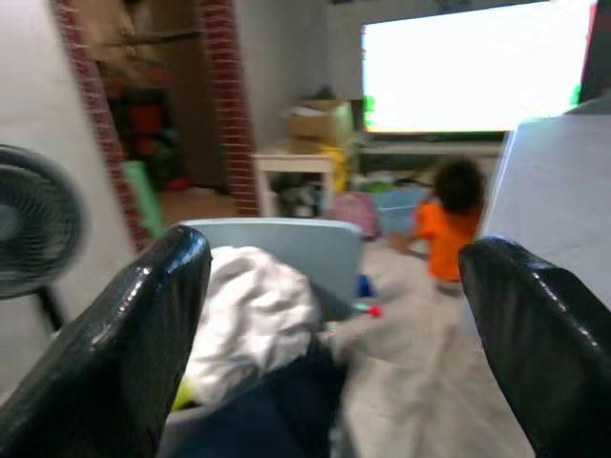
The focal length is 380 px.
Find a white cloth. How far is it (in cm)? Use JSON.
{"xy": [260, 319], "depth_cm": 42.9}
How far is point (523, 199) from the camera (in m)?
0.439
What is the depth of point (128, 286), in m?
0.067
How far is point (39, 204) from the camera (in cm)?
63.9
